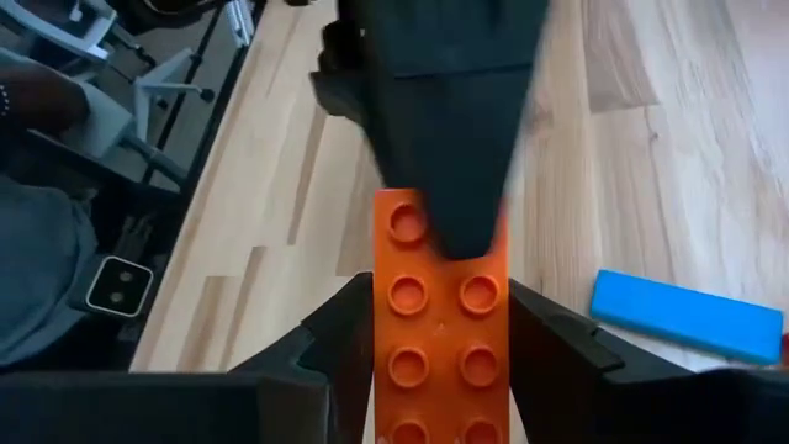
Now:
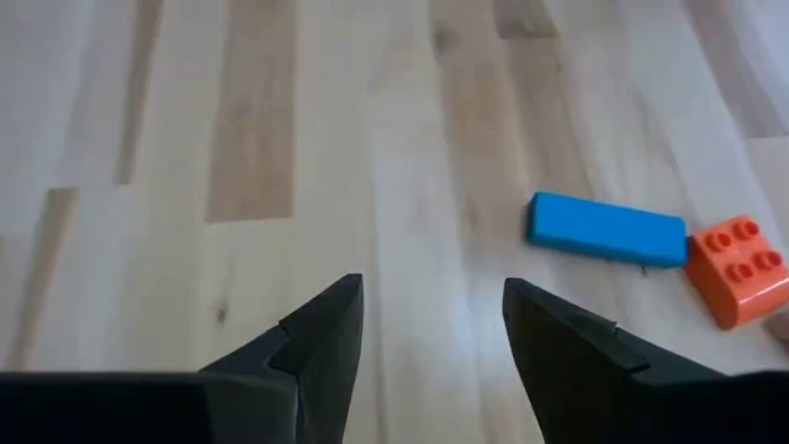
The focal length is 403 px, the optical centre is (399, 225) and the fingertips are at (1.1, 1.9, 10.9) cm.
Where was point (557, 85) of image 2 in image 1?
[649, 158]
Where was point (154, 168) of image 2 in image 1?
[309, 233]
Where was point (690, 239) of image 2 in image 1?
[785, 338]
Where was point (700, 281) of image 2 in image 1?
out of view
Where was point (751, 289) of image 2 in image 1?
out of view
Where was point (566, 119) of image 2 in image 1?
[654, 193]
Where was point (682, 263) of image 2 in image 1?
[772, 361]
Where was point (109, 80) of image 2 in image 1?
[291, 171]
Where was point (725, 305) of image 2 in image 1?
out of view
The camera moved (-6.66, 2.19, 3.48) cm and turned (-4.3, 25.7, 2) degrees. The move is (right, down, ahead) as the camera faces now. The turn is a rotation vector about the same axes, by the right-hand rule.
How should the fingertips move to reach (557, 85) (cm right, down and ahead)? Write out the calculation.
In image 1: (649, 158)
Lens distortion: small
Corrected for the turn = (649, 158) rotated by (4.3, -25.7, -2) degrees = (441, 134)
Parallax in x = 441 − 557 = -116 px
Pixels from centre = 441 − 399 = 42 px
Depth = (focal length × move right − pixels from centre × move ahead) ÷ parallax = (403 × (-6.66) − 42 × 3.48) ÷ (-116) = (-2683.98 − 146.16) ÷ (-116) = -2830.14 ÷ (-116) = 24.4 cm
Right of the camera = (x − centre x) × depth ÷ focal length = (557 − 399) × 24.4 ÷ 403 = 9.6 cm
Down from the camera = (y − centre y) × depth ÷ focal length = (85 − 225) × 24.4 ÷ 403 = -8.5 cm
Offset = (right, down, depth) − fingertips = (9.6, -8.5, 24.4) − (1.1, 1.9, 10.9) = (8.5, -10.4, 13.5) cm
Is that point where the fingertips would close? no
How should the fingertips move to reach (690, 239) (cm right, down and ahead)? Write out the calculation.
In image 1: (785, 338)
Lens distortion: small
Corrected for the turn = (785, 338) rotated by (4.3, -25.7, -2) degrees = (530, 275)
Parallax in x = 530 − 690 = -160 px
Pixels from centre = 530 − 399 = 131 px
Depth = (focal length × move right − pixels from centre × move ahead) ÷ parallax = (403 × (-6.66) − 131 × 3.48) ÷ (-160) = (-2683.98 − 455.88) ÷ (-160) = -3139.86 ÷ (-160) = 19.6 cm
Right of the camera ≈ 14.4 cm
Down from the camera ≈ 0.7 cm
Offset = (right, down, depth) − fingertips = (14.4, 0.7, 19.6) − (1.1, 1.9, 10.9) = (13.3, -1.2, 8.7) cm
Is that point where the fingertips would close? no
